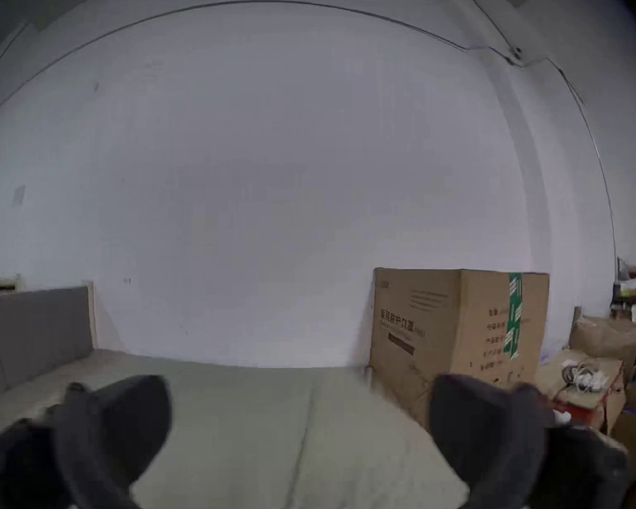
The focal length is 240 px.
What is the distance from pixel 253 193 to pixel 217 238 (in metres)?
0.275

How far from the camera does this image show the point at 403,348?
808 millimetres

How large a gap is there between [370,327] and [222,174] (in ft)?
3.475

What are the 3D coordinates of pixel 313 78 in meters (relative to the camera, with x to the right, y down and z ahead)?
(-0.005, -1.049, 1.155)

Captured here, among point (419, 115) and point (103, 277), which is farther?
point (419, 115)

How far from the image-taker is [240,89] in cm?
108.5

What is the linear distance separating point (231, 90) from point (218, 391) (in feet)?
4.922

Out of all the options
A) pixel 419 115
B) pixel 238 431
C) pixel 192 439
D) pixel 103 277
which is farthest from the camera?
pixel 419 115

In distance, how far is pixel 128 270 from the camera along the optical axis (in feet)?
3.060

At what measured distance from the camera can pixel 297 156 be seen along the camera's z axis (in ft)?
3.658

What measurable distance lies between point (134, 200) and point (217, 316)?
0.758 m

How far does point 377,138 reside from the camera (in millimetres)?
1188

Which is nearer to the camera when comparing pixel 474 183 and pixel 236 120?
pixel 236 120

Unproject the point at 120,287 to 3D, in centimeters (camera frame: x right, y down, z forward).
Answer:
(-101.1, 15.7, 91.8)

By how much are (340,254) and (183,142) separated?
100.6 cm

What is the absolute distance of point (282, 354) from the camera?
1048mm

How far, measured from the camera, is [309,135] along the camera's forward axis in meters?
1.130

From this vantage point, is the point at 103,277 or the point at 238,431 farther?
the point at 103,277

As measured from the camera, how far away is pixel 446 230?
1236 millimetres

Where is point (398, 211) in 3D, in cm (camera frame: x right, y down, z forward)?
(42.3, -22.6, 118.8)

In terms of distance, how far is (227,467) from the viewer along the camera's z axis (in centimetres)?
36.2

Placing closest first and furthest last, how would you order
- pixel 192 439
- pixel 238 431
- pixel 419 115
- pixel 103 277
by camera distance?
pixel 192 439
pixel 238 431
pixel 103 277
pixel 419 115

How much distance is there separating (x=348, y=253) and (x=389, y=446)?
2.750 ft
